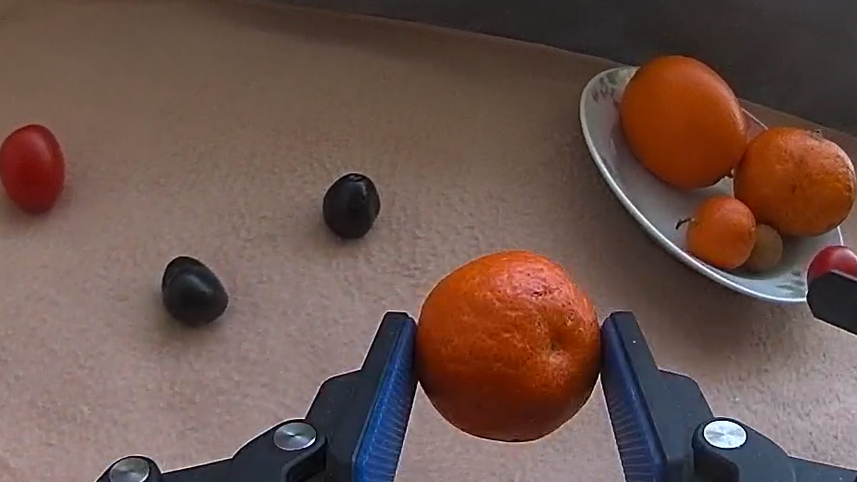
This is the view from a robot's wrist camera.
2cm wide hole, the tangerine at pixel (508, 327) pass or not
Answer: no
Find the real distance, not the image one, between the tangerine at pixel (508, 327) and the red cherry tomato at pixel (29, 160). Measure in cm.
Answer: 18.7cm
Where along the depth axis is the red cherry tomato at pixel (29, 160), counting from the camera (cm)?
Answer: 15.4cm
